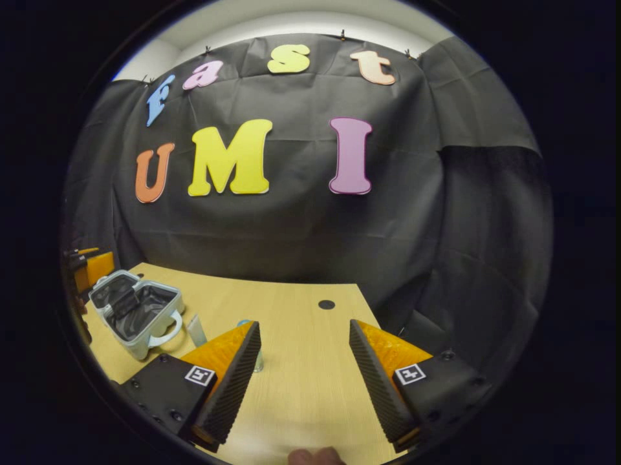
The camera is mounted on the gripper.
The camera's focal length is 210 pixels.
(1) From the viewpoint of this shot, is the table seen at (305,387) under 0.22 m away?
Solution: no
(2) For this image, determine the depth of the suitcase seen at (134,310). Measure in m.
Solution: 0.421
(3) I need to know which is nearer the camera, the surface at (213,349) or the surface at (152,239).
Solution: surface at (213,349)
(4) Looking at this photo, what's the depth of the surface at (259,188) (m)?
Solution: 0.729
